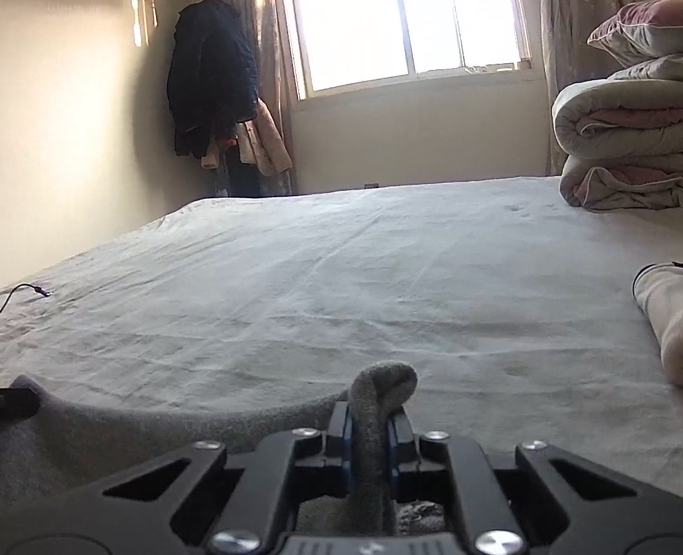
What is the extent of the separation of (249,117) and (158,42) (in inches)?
32.15

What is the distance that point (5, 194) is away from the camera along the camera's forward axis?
1.505 meters

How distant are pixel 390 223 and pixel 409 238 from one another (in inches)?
6.33

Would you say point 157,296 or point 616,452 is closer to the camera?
point 616,452

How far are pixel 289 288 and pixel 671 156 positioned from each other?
78.7cm

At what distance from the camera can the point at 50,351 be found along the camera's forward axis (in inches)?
20.35

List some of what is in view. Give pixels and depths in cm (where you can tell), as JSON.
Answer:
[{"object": "rolled quilt", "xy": [660, 146], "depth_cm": 70.2}, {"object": "charging cable", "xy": [3, 303]}]

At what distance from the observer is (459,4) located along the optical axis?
2.171 metres

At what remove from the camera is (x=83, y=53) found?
5.969ft

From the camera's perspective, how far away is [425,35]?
7.576 ft

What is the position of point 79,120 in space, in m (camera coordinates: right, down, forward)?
(-1.308, -0.797, 1.866)

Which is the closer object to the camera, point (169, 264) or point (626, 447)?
point (626, 447)

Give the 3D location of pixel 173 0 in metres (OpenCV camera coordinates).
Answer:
(-1.101, -1.793, 2.352)

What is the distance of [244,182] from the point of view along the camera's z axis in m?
2.679

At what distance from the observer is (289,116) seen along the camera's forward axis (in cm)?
262.2

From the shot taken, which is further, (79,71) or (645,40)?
(79,71)

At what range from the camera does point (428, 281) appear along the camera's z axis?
54.5 centimetres

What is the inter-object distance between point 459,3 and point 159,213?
6.872 feet
